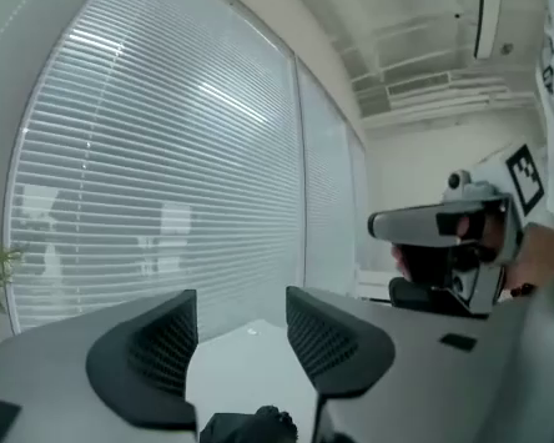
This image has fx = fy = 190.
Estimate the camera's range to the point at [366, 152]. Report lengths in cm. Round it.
280 centimeters
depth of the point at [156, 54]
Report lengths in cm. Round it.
36 centimeters
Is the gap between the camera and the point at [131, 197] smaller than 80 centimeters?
yes
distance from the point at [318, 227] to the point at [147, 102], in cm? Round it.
106 centimeters
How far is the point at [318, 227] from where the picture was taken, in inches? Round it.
46 inches
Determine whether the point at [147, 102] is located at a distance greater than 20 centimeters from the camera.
yes
